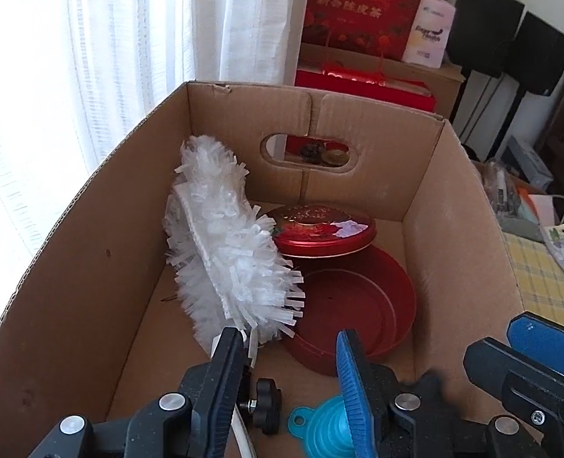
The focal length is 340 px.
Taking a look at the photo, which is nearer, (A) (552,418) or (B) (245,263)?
(A) (552,418)

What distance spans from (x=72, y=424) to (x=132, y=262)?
7.79 inches

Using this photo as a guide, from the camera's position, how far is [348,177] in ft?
1.134

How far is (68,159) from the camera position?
0.808ft

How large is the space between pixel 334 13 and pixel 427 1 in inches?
8.44

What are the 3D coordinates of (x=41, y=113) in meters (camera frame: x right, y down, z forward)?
(-0.180, -0.091, 0.197)

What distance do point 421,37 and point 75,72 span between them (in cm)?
65.7

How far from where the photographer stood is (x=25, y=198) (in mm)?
209

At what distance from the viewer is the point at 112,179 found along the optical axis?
0.209 m

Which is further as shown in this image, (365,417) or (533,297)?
(533,297)

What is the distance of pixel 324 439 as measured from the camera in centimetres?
18.8

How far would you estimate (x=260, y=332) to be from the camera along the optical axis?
0.224 m

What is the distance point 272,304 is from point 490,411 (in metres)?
0.152

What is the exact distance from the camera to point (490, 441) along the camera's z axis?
0.057m

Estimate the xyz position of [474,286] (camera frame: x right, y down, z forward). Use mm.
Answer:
(127, 36, 195)

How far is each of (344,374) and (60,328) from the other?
6.31 inches

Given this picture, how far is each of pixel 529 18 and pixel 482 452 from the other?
3.486 ft

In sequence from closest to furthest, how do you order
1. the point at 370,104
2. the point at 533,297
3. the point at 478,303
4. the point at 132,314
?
the point at 478,303 → the point at 132,314 → the point at 370,104 → the point at 533,297

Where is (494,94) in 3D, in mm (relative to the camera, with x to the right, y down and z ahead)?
(686, -453, 886)

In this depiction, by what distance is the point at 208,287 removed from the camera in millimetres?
243

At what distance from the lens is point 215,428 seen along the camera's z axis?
0.230 ft

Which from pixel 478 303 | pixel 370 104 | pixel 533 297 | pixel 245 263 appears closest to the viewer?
pixel 478 303

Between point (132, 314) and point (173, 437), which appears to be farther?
point (132, 314)
